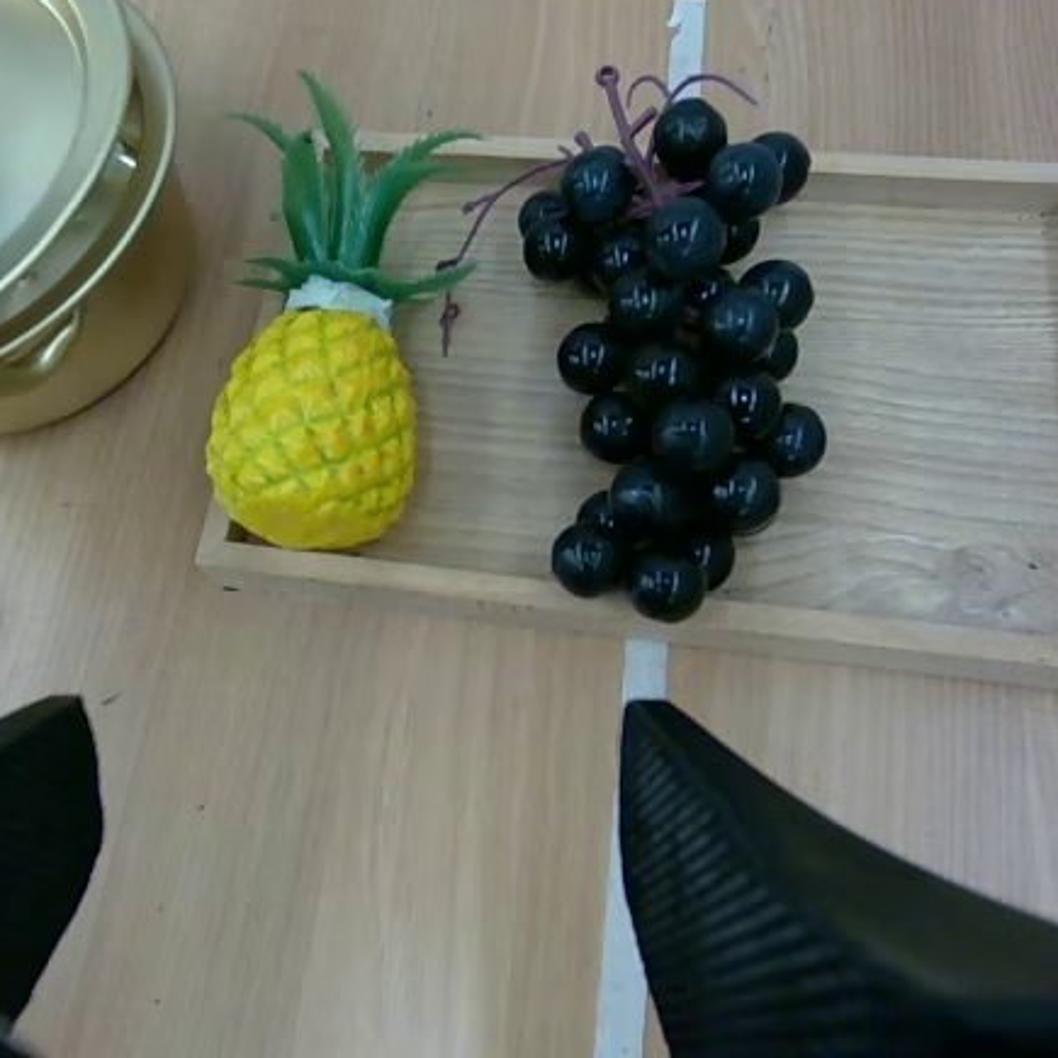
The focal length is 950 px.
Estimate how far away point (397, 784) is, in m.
0.270
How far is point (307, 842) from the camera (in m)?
0.268
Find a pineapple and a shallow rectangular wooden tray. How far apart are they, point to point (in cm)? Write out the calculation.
Pineapple: at (314, 412), depth ≈ 24.2 cm
Shallow rectangular wooden tray: at (969, 536), depth ≈ 26.8 cm
Gap in the image plane ≈ 18.6 cm
Depth gap = 26.8 - 24.2 = 2.6 cm
Straight-line distance = √(gap in the image plane² + depth gap²) = √(18.6² + 2.6²) = 18.8 cm
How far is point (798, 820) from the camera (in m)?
0.082
